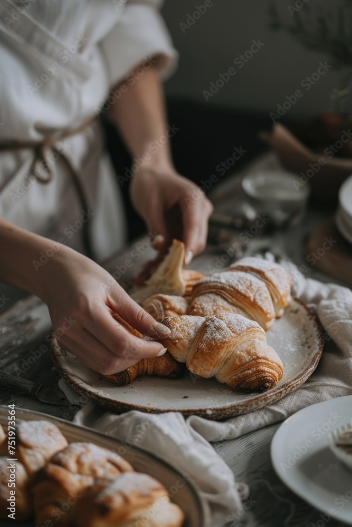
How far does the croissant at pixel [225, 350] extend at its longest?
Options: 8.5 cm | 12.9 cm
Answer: 12.9 cm
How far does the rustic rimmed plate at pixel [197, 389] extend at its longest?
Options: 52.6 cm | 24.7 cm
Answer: 24.7 cm
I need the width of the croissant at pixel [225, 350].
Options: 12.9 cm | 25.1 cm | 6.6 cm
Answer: 6.6 cm
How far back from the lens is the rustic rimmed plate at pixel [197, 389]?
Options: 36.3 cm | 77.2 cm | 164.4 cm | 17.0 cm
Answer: 77.2 cm
